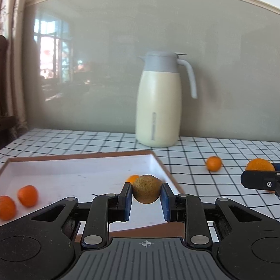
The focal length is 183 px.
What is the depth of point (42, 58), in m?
0.574
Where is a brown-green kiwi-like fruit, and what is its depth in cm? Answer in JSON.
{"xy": [147, 189], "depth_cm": 13.9}
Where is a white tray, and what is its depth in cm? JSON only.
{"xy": [74, 168], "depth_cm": 36.7}
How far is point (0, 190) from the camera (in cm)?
25.6
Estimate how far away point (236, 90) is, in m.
0.590
